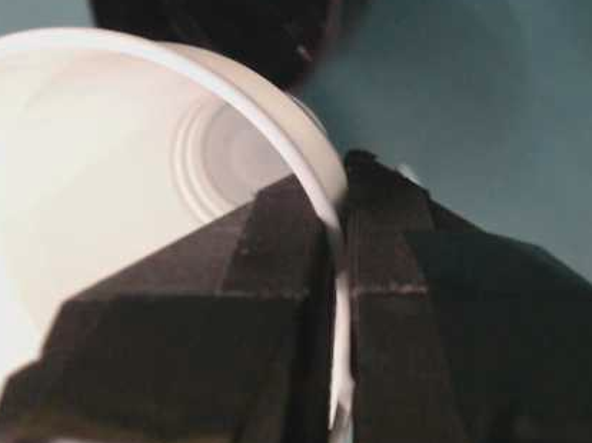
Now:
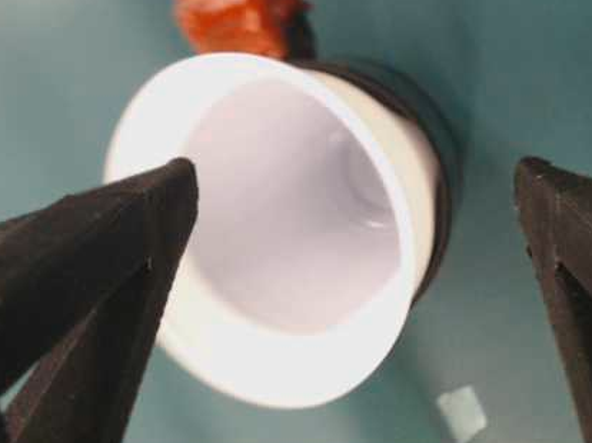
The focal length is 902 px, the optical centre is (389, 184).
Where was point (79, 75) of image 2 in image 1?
out of view
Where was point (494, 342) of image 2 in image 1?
[427, 123]
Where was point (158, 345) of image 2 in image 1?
hidden
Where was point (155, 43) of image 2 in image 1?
out of view
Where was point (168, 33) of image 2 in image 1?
out of view
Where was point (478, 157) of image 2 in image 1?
out of view
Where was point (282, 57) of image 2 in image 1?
out of view
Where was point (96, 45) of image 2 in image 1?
out of view
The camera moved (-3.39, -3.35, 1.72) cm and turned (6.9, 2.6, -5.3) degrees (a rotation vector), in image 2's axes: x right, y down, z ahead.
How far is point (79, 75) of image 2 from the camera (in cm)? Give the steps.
In image 1: out of view, so can't triangulate
Estimated depth ≈ 29.0 cm
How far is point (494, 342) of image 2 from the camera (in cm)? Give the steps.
In image 1: (427, 123)
Lens distortion: small
Without the rotation = (427, 123) rotated by (-6.9, -2.6, 5.3) degrees = (386, 234)
Parallax in x = 386 - 494 = -108 px
Pixels from centre = 386 - 389 = -3 px
Depth = (focal length · move right - pixels from centre · move ahead) / parallax = (902 · (-3.39) - (-3) · 1.72) / (-108) = (-3057.78 - (-5.16)) / (-108) = -3052.62 / (-108) = 28.3 cm
